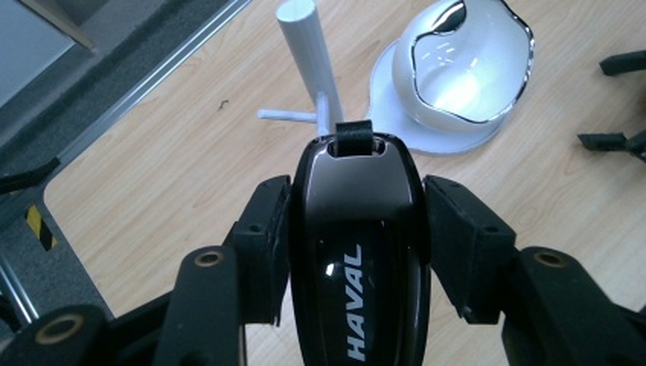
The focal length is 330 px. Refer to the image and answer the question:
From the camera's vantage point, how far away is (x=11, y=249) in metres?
1.164

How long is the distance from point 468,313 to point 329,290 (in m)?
0.035

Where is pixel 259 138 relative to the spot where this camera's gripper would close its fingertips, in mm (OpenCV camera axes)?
(-92, -66, 316)

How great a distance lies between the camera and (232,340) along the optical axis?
0.049 m

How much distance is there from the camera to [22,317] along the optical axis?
1101mm

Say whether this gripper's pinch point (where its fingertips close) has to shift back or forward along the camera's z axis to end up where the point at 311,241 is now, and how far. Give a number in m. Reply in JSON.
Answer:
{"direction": "back", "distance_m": 0.022}

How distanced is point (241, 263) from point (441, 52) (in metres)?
0.377

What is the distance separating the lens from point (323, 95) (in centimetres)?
21.7

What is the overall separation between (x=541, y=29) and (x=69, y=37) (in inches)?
56.76

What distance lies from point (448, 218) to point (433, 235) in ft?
0.033

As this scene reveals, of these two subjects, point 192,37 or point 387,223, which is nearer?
point 387,223

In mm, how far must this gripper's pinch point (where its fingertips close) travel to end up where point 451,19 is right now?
273

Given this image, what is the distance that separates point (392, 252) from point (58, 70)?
157.7 cm

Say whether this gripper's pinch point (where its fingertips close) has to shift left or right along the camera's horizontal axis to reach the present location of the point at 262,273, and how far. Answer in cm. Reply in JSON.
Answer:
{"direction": "left", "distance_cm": 2.3}

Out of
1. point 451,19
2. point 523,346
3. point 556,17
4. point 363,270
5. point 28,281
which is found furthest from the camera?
point 28,281

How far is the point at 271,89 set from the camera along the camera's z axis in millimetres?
442

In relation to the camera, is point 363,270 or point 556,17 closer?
point 363,270

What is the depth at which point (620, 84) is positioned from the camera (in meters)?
0.376

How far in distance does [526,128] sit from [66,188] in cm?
60.2

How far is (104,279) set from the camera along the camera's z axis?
16.51 inches

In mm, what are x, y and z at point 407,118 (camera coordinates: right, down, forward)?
(101, -78, 396)

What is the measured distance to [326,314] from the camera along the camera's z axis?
9.1 centimetres

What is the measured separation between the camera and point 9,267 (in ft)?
3.770

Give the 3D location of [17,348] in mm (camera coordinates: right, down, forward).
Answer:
(-46, 25, 49)

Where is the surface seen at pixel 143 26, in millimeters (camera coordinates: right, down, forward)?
(-681, -595, 1247)

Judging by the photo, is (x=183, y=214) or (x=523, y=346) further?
(x=183, y=214)

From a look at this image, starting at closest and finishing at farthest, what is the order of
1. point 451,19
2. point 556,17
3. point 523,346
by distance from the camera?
point 523,346
point 451,19
point 556,17
